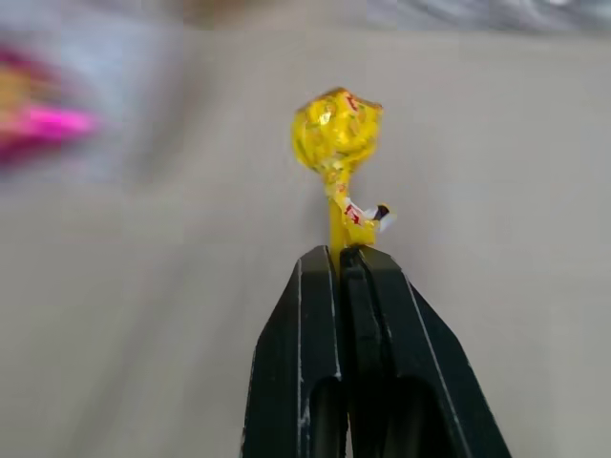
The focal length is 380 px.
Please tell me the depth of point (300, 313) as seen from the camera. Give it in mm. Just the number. 65
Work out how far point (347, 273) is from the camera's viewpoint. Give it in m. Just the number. 0.074
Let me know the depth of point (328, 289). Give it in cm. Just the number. 6.9
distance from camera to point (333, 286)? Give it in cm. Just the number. 7.1
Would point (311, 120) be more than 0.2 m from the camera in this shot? nope
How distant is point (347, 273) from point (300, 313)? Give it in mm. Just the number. 15
